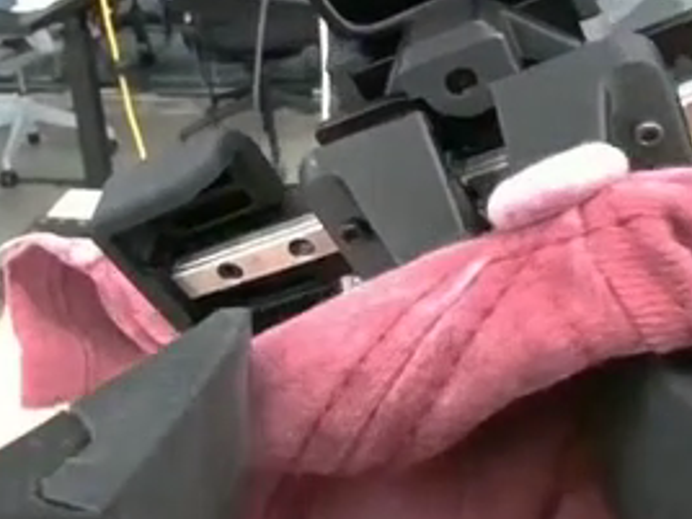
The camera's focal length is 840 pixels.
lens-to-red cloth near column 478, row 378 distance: 9.0 centimetres.
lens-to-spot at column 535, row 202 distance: 9.7 centimetres.
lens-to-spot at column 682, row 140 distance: 15.8 centimetres.
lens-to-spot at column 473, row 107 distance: 17.4 centimetres.
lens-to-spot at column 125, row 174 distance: 20.8 centimetres.
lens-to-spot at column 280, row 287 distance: 21.5 centimetres.
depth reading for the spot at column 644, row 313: 8.4 centimetres.
